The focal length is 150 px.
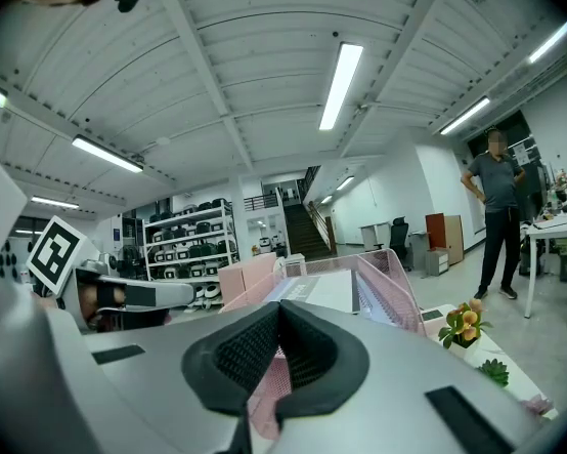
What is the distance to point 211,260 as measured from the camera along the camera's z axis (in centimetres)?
287.1

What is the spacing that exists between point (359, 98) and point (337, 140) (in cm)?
113.7

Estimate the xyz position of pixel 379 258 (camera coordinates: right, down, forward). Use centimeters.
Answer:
(27.4, 9.2, 40.0)

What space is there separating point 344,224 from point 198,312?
5457 mm

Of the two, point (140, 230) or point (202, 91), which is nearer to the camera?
point (202, 91)

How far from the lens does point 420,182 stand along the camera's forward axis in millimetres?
2357

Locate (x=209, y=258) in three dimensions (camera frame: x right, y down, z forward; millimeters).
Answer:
(-1381, 597, 2695)

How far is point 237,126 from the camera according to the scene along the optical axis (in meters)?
2.048

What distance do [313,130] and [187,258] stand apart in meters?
3.411

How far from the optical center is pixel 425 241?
2200 mm

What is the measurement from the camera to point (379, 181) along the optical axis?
3.558 meters

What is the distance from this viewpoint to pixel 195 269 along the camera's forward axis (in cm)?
278.6

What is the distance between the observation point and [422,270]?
7.492 feet

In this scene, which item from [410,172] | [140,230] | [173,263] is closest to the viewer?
[410,172]

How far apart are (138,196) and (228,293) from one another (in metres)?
4.839

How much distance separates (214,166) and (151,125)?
158.8 centimetres

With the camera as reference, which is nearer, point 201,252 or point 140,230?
point 201,252

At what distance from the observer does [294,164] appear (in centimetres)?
320.1

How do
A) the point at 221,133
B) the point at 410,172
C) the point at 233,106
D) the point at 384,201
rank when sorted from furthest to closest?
the point at 384,201
the point at 410,172
the point at 221,133
the point at 233,106

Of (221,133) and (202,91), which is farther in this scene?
(221,133)

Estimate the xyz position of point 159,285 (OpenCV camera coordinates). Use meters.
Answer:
(-0.135, 0.064, 0.136)

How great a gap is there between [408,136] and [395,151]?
46.8cm

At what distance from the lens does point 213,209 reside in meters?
2.713
